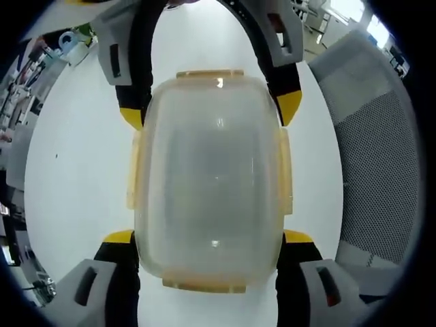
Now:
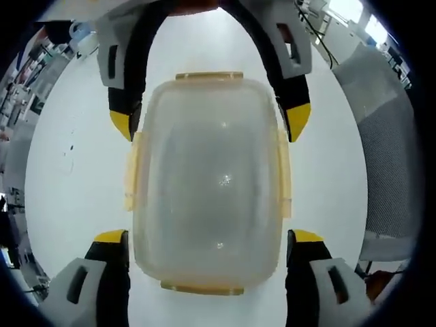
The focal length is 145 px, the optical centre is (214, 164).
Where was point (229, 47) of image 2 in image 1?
[181, 53]
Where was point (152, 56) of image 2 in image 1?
hidden
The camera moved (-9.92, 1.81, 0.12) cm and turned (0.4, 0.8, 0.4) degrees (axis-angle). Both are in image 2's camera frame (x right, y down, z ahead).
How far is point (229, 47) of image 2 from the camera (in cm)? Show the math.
Same point in image 1: (181, 53)
Lens distortion: too large to triangulate
Depth ≈ 21.6 cm
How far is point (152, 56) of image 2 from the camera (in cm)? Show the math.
Same point in image 1: hidden, so can't triangulate
Depth ≈ 22.5 cm
